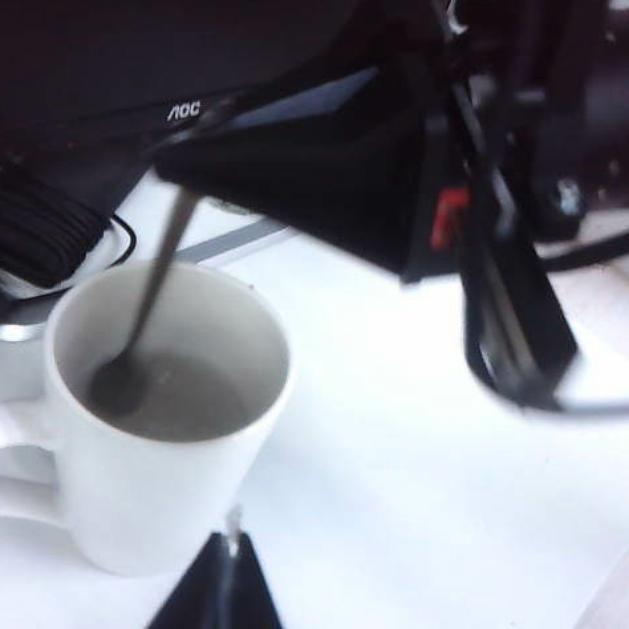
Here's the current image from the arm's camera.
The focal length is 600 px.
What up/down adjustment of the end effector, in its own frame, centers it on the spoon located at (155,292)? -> Down: 1 inch
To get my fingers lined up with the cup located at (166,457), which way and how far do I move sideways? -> 1 inch to the left
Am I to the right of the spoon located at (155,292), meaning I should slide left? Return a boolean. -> True
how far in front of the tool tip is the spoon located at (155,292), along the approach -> Approx. 5 inches
